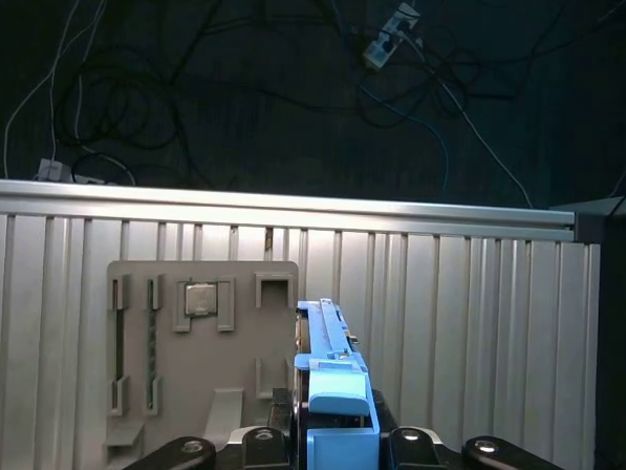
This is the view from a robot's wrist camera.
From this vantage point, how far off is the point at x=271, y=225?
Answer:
Approx. 47.6 cm
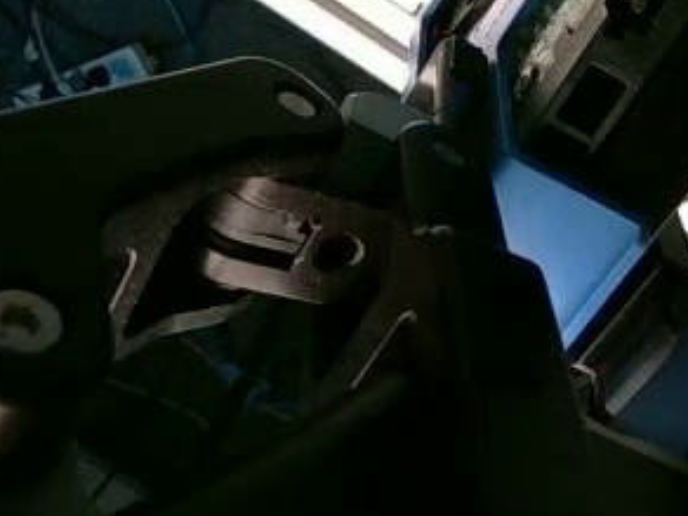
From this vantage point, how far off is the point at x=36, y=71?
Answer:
Approx. 146.6 cm
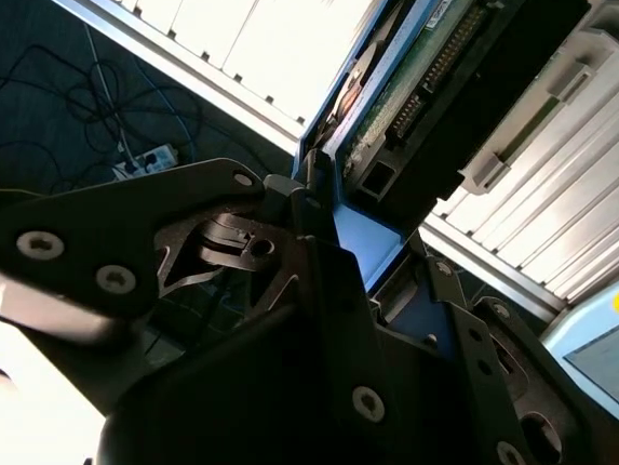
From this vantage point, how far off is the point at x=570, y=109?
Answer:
Approx. 42.4 cm
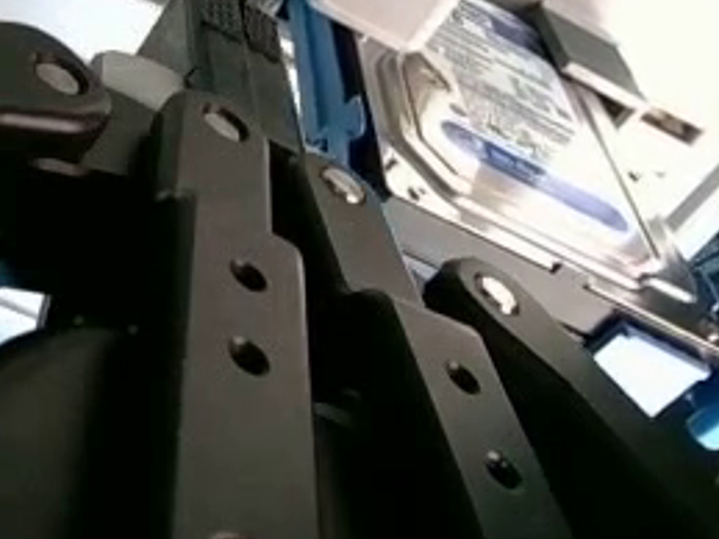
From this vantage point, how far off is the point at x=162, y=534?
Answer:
Approx. 6.7 cm
